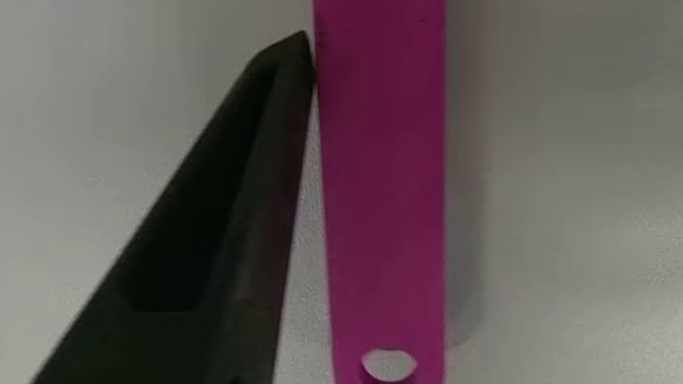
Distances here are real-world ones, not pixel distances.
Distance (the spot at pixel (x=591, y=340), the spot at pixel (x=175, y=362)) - 0.09 m
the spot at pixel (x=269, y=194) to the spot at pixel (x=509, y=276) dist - 0.06 m
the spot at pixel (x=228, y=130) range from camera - 0.10 m
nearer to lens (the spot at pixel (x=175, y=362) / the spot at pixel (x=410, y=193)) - the spot at pixel (x=175, y=362)
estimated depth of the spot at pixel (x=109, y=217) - 0.16 m
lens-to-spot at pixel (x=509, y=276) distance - 0.14 m
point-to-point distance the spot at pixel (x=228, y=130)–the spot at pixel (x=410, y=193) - 0.03 m
